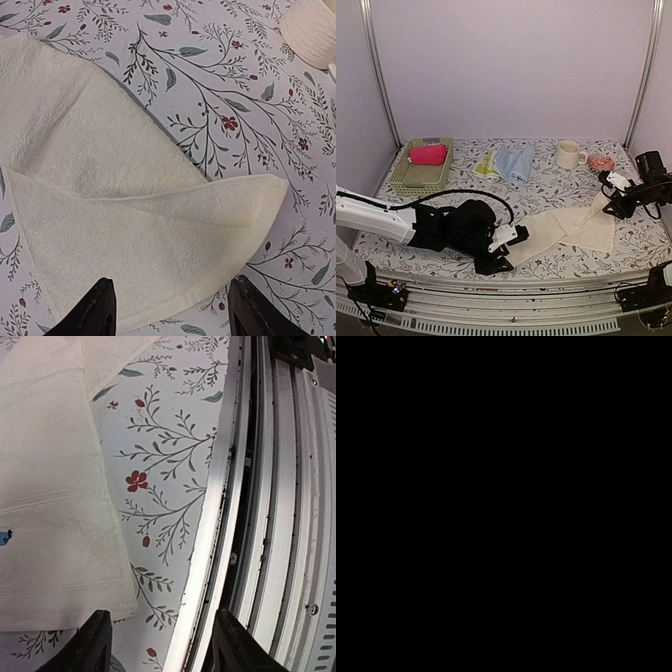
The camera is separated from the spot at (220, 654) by 83 millimeters.
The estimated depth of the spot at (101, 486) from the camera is 186 millimeters.
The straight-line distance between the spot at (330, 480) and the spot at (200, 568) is 169 millimeters.
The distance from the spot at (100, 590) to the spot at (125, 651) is 52 millimeters.
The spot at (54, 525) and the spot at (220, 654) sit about 150 millimeters from each other.
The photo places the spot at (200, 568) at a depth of 183 millimeters.
